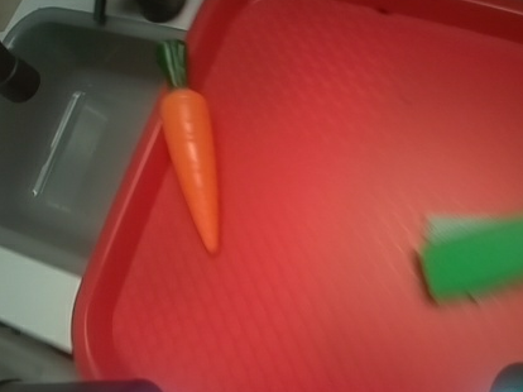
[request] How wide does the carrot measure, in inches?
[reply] Around 1.1 in across.
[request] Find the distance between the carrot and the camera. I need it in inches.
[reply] Somewhere near 10.1 in.
